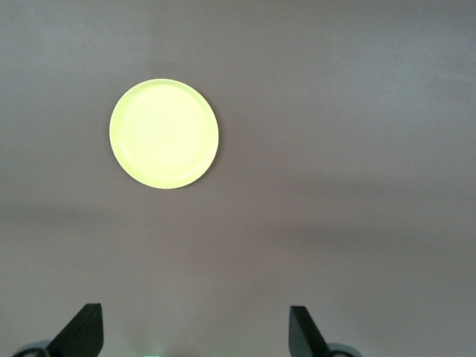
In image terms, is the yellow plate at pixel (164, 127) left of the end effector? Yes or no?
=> Yes
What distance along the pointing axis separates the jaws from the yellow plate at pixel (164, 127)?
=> Around 15.8 in
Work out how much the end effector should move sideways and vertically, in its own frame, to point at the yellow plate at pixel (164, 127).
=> 3.2 in left, then 5.3 in up
